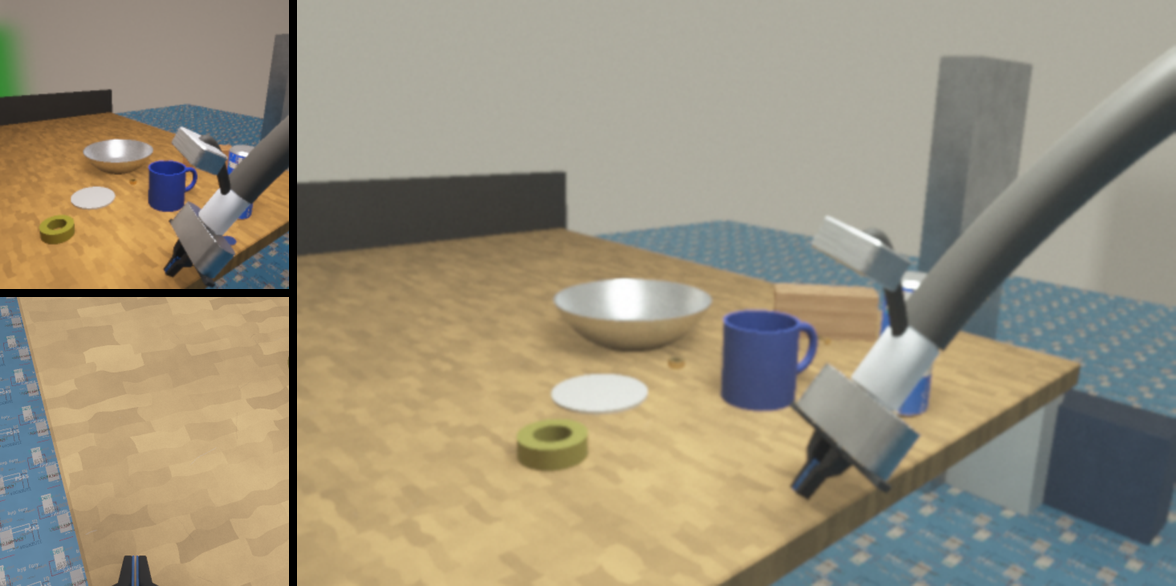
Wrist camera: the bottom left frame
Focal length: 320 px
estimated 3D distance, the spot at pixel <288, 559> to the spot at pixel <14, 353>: 125.1 centimeters
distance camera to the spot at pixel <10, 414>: 110.2 centimeters
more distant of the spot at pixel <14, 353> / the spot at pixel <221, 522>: the spot at pixel <14, 353>
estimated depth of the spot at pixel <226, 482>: 19.9 centimeters
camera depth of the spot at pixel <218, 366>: 24.0 centimeters
